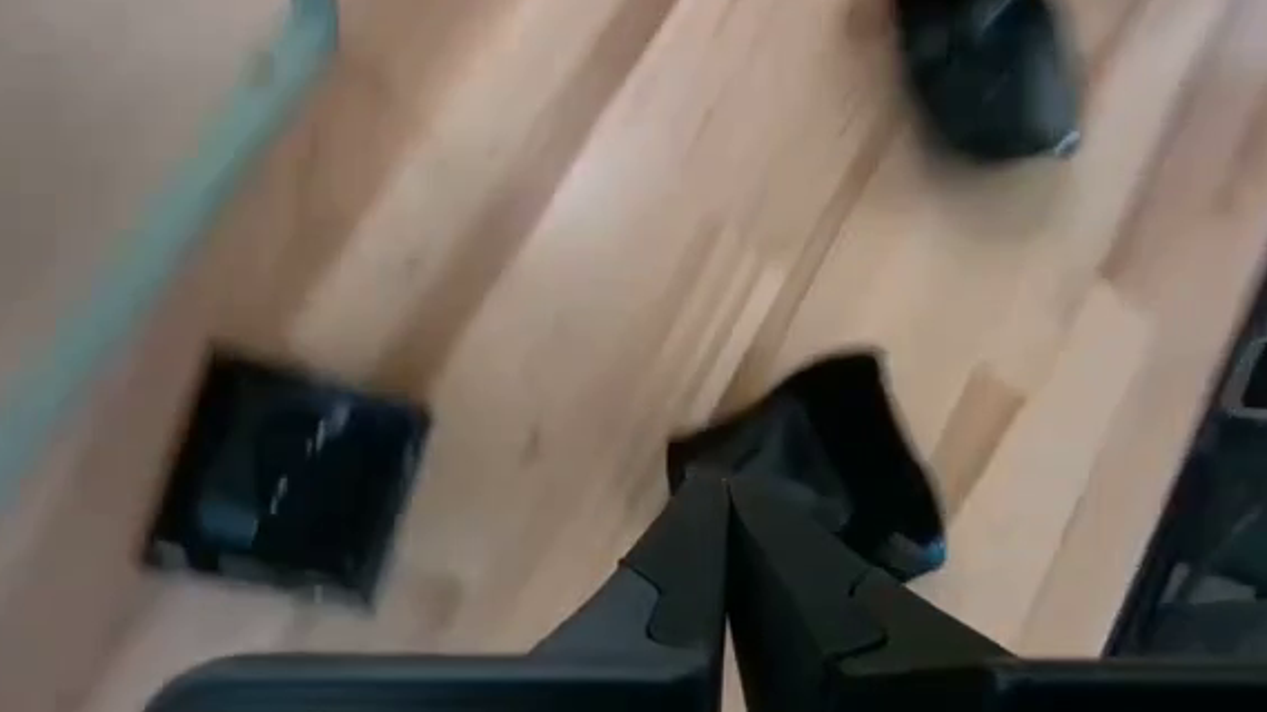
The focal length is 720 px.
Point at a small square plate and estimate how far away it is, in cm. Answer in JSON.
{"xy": [283, 475], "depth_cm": 20.1}
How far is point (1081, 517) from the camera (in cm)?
32.5
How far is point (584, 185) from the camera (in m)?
0.24
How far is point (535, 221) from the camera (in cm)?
23.7
